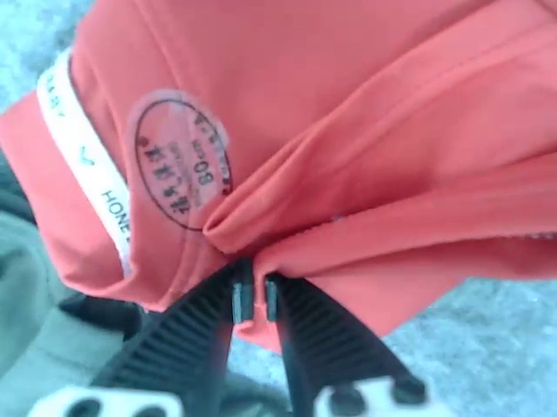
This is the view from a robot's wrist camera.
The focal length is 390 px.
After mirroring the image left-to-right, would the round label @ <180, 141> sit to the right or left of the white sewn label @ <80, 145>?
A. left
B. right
A
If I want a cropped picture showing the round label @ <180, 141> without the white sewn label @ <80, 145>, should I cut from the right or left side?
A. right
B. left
B
